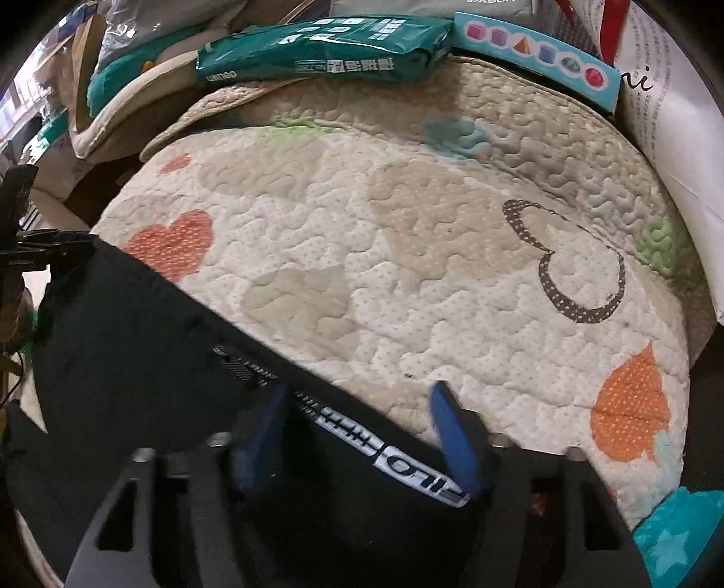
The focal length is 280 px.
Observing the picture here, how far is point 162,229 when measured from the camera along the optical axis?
0.599ft

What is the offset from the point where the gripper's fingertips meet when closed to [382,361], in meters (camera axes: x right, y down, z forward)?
(0.011, -0.011, 0.009)

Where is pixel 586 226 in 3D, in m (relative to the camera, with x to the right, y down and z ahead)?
(0.200, -0.074, 0.174)

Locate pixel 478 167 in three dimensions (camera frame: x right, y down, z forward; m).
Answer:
(0.107, -0.127, 0.206)

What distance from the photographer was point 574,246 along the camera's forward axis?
0.526 feet

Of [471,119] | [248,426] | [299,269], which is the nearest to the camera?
[248,426]

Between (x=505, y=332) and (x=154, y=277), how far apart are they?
0.720ft

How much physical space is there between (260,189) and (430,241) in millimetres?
135

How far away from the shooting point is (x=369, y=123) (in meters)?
0.235

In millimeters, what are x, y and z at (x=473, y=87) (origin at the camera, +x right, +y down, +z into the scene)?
(113, -217, 188)

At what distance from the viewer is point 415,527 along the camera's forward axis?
9.1 cm

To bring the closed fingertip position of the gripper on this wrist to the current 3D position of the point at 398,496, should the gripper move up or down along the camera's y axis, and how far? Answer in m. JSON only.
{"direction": "down", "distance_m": 0.042}

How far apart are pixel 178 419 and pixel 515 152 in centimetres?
32.7

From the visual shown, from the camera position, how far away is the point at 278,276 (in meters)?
0.162

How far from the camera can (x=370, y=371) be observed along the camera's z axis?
134 mm

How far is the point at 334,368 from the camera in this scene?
136 mm

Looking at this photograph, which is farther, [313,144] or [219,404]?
[313,144]

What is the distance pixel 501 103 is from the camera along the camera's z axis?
18.5 centimetres

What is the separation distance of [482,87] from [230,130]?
0.938 ft

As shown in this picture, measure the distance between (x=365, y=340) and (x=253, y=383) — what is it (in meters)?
0.061

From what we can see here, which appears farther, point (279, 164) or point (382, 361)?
point (279, 164)

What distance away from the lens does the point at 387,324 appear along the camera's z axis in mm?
147

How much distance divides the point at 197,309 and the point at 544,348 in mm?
197

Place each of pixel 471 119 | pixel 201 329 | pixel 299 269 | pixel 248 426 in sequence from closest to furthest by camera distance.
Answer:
1. pixel 248 426
2. pixel 201 329
3. pixel 299 269
4. pixel 471 119

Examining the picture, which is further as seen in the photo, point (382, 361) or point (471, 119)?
point (471, 119)

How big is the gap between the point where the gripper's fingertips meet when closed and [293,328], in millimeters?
49

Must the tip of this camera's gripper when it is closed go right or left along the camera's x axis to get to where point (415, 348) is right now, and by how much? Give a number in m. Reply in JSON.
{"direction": "right", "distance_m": 0.029}
